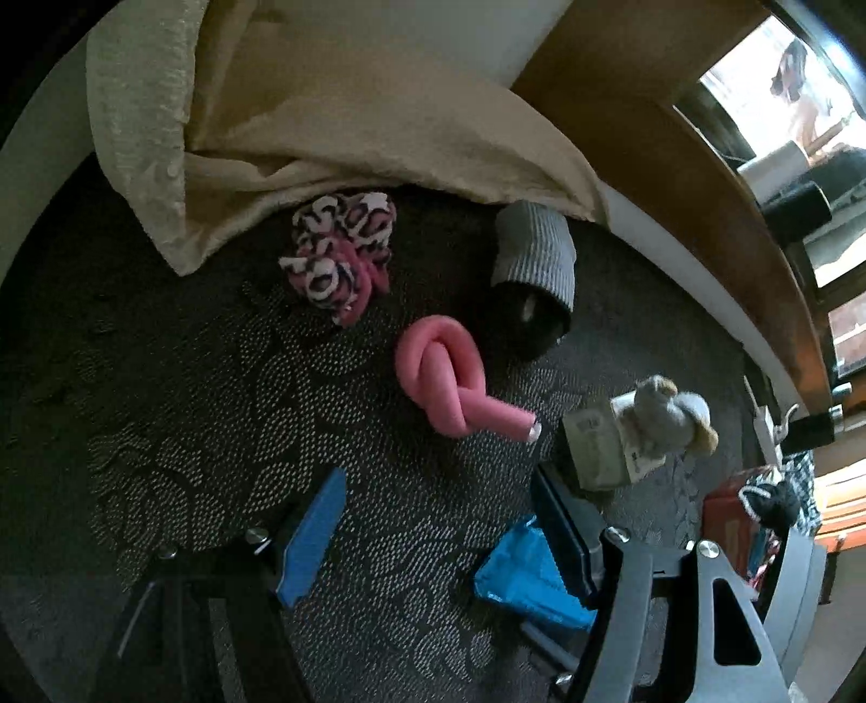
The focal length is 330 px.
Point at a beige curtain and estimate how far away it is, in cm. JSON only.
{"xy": [325, 108], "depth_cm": 13.7}
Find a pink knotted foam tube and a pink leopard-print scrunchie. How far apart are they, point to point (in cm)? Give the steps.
Pink knotted foam tube: at (443, 373), depth: about 15.7 cm
Pink leopard-print scrunchie: at (341, 254), depth: about 14.6 cm
Offset in the image plane: about 7.4 cm
Depth offset = 15.7 - 14.6 = 1.1 cm
Total distance = sqrt(offset in the image plane^2 + depth offset^2) = sqrt(7.4^2 + 1.1^2) = 7.5 cm
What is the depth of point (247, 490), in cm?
13.0
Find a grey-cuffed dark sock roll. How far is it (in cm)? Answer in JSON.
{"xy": [532, 276], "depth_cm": 16.4}
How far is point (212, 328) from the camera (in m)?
0.144
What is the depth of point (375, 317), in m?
0.178
